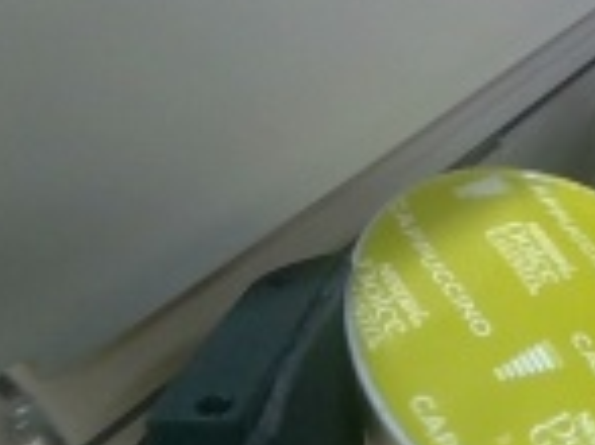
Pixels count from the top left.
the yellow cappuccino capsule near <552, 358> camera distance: 96mm
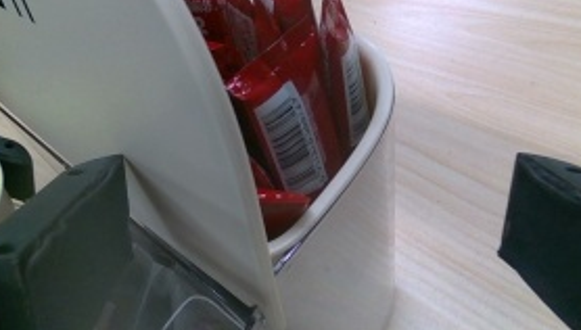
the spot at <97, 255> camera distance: 75mm
